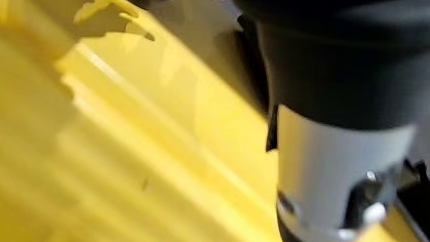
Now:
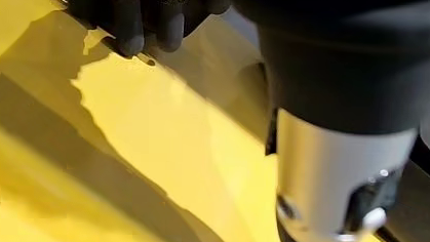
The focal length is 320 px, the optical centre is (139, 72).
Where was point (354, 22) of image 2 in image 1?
on the gripper
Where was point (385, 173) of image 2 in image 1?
on the gripper
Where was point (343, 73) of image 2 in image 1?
on the gripper
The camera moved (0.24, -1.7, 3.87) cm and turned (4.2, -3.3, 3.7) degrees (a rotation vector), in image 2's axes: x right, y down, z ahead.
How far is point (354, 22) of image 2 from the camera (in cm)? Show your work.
Match in image 1: it moves with the camera, so can't triangulate
Depth ≈ 4.7 cm
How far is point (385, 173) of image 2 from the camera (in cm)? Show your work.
Match in image 1: it moves with the camera, so can't triangulate
Depth ≈ 6.5 cm
